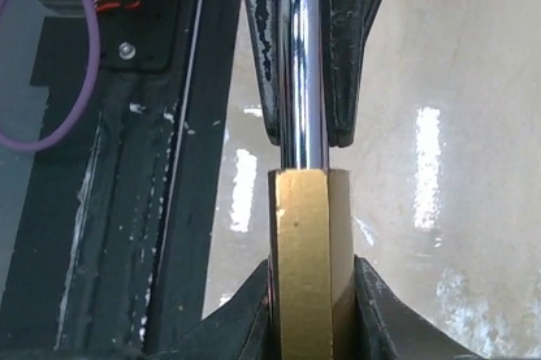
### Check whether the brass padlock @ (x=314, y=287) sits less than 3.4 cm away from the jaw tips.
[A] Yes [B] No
B

